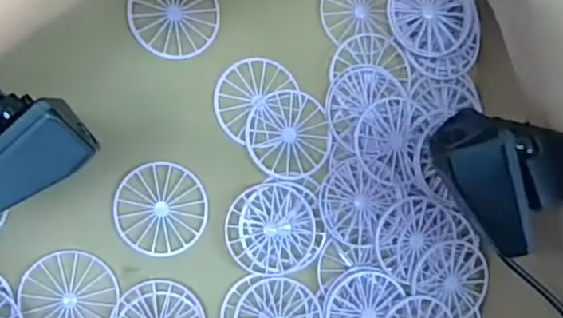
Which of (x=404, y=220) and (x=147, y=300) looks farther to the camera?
(x=404, y=220)

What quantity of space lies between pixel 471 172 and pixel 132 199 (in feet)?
0.56

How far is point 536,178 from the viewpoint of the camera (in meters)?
0.28

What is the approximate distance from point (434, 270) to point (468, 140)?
0.12 meters

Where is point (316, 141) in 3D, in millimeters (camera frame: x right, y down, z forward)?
(20, -10, 362)

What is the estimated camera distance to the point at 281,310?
0.34 meters

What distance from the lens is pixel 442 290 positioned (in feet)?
1.21

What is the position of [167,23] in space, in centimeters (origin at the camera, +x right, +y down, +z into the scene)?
(-6.3, -7.5, 34.4)

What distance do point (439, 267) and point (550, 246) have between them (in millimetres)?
69

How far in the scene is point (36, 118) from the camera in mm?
218

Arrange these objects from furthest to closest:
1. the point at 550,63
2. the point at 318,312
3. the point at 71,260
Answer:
1. the point at 318,312
2. the point at 71,260
3. the point at 550,63

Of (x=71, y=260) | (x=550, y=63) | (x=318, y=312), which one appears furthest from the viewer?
(x=318, y=312)

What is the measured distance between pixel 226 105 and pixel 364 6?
0.10 meters

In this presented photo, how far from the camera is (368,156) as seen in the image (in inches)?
14.24

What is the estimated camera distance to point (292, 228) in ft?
1.15

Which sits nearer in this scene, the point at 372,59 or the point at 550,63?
the point at 550,63

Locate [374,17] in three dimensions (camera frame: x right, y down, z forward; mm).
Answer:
(55, -84, 378)

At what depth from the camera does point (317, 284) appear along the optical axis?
352mm

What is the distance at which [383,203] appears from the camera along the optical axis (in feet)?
1.20

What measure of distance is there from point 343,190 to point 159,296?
120mm

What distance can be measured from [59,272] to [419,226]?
0.20 meters

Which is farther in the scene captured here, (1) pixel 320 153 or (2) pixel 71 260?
(1) pixel 320 153

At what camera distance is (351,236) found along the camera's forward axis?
358 millimetres
